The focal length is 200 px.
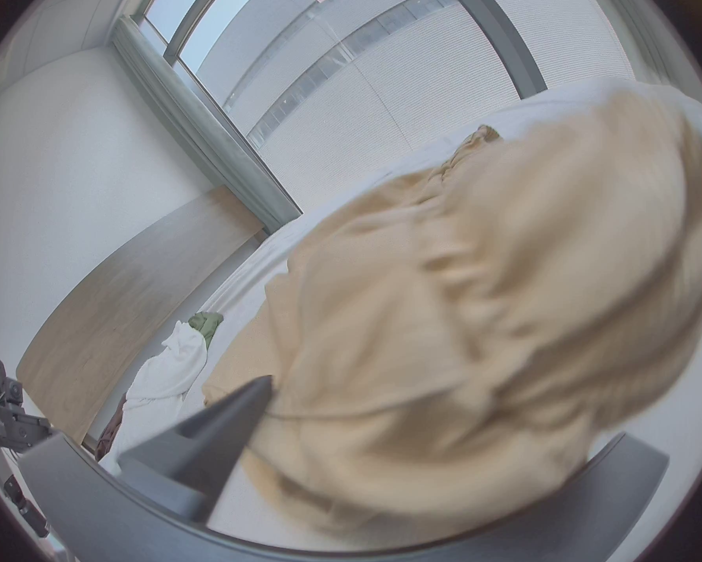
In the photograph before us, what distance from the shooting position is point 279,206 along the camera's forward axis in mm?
1107

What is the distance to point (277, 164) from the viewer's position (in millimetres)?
1081

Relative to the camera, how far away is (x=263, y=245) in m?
1.07

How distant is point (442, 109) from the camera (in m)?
0.68

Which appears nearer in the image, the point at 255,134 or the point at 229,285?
the point at 229,285

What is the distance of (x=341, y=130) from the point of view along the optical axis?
869mm

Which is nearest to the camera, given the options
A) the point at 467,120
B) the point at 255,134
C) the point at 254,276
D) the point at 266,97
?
the point at 254,276

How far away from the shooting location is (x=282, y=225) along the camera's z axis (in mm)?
1180

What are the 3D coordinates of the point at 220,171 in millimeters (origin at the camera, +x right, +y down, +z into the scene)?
(-775, -655, 985)

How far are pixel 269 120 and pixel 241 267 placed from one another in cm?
84.8

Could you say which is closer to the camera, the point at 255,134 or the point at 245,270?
the point at 245,270

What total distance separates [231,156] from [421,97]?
101.5 centimetres

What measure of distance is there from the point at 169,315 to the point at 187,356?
647mm

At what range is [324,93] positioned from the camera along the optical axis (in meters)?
0.77

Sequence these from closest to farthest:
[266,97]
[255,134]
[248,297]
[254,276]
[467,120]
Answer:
[248,297], [254,276], [467,120], [266,97], [255,134]

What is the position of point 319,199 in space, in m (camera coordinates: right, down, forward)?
(-0.183, -0.479, 1.145)

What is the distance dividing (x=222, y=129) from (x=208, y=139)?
0.10 m

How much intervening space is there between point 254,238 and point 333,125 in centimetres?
82.3

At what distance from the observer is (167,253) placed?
2.425ft

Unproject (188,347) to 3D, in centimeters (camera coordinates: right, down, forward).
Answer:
(-29.2, 12.1, 29.3)

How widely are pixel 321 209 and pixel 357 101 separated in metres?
0.57

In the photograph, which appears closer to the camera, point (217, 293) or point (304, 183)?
point (217, 293)

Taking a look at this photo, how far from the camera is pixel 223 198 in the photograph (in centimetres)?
104.9
